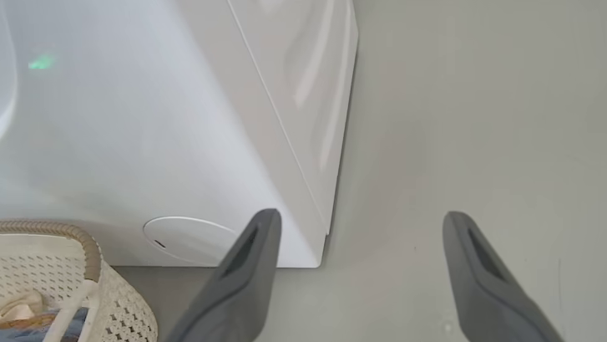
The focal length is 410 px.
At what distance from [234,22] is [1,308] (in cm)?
44.4

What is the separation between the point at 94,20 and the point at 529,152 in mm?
442

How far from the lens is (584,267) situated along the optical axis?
365 millimetres

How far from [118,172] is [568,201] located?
42.7cm

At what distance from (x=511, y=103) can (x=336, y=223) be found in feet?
0.899

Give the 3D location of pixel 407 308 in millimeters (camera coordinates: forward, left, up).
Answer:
(398, -101, -133)

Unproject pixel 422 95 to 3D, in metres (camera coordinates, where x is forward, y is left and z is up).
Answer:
(0.555, -0.165, 0.105)

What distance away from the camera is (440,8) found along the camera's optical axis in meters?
0.655

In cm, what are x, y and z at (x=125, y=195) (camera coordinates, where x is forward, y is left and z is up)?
(36.5, 14.8, -2.0)

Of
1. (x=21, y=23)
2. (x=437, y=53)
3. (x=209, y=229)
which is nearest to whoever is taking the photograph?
(x=21, y=23)

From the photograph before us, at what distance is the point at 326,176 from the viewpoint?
44.9 centimetres

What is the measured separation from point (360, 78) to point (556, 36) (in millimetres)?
289

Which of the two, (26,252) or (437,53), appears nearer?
(26,252)

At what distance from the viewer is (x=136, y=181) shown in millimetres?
343

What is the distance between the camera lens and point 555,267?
0.373 meters

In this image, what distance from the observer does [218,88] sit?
0.241m

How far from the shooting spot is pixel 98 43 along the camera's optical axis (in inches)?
8.94

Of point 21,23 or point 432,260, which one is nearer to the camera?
point 21,23

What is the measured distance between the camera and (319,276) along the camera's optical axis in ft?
1.465

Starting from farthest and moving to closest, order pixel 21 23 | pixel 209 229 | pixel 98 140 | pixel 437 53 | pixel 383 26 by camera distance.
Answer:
pixel 383 26
pixel 437 53
pixel 209 229
pixel 98 140
pixel 21 23

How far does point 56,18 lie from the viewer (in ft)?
0.713

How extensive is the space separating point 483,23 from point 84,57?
0.567 meters

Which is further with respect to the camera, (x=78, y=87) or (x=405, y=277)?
(x=405, y=277)
